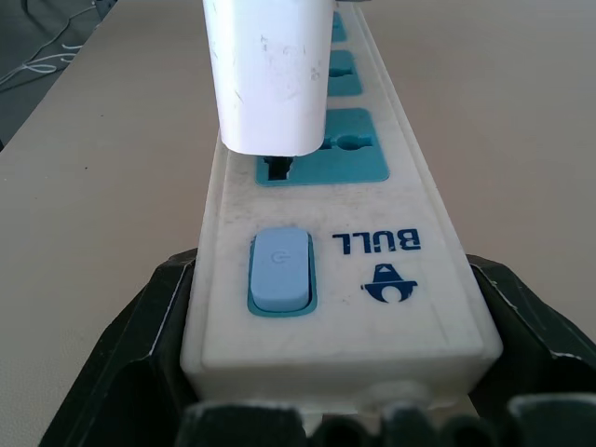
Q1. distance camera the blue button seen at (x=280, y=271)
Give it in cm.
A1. 6.8 centimetres

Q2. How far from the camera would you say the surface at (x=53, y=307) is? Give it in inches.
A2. 4.4 inches

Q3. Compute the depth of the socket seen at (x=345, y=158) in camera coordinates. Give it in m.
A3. 0.092 metres

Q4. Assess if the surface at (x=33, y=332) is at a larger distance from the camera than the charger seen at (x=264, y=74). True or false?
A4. True

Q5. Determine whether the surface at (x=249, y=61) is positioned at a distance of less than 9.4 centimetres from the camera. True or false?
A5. True

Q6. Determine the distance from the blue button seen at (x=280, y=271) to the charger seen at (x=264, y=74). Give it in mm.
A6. 36 millimetres

